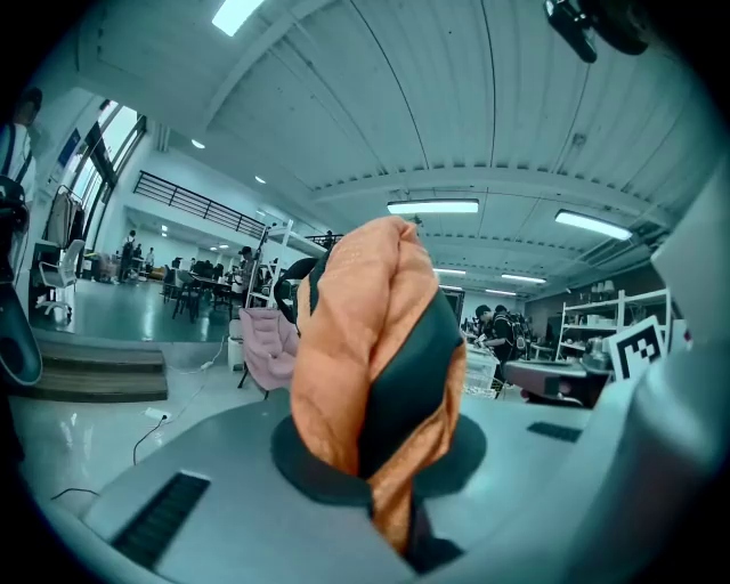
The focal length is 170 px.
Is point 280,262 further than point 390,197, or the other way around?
point 390,197

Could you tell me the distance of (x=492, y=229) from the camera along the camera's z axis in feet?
8.827

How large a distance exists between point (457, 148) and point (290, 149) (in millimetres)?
2021

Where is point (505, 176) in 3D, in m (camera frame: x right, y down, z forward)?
(1.503, -1.233, 1.366)

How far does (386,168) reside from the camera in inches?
76.63

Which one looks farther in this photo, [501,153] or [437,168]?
[437,168]

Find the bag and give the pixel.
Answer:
[368, 375]

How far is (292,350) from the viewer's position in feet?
5.945

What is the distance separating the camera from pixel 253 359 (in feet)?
4.554

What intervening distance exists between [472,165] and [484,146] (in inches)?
12.00

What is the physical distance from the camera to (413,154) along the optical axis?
5.325 ft

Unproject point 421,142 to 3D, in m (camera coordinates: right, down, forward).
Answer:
(0.560, -1.538, 1.425)

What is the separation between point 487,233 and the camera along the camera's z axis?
2.855 m

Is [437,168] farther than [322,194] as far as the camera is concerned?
No

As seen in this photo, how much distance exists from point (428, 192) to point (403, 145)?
87.0cm

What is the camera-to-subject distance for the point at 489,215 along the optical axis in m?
2.303

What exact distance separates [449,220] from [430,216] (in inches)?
14.75

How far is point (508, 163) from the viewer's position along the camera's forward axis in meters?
1.299
